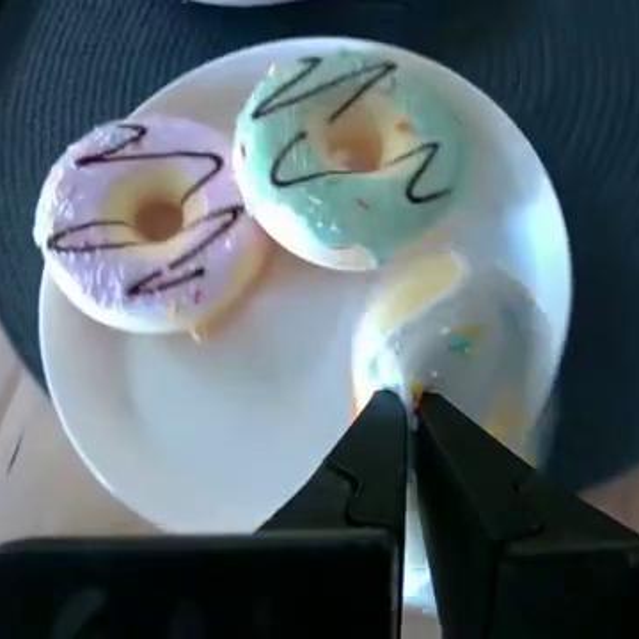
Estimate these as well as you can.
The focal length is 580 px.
Input: Suppose the tiny green donut at (348,151) gets packed so it sits right over the pink donut at (149,238). In the photo, does the tiny green donut at (348,151) move left or right?
Output: Left.
Input: Which is horizontally closer to the image's left edge, the pink donut at (149,238) or the tiny green donut at (348,151)?
Output: The pink donut.
